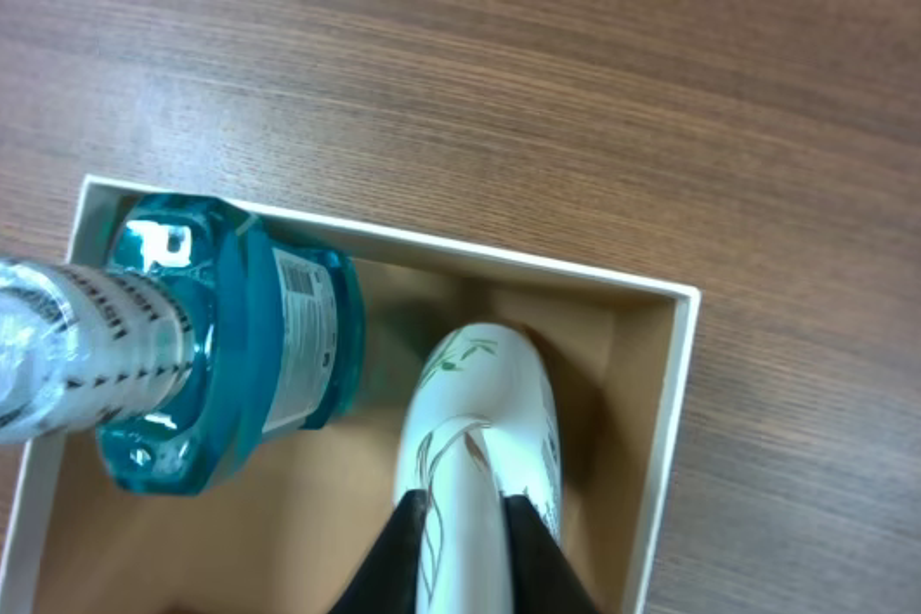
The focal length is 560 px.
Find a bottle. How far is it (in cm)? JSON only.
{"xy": [184, 349], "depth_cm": 12.1}
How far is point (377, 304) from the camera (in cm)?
26.3
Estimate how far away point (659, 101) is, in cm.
26.5
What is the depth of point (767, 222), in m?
0.260
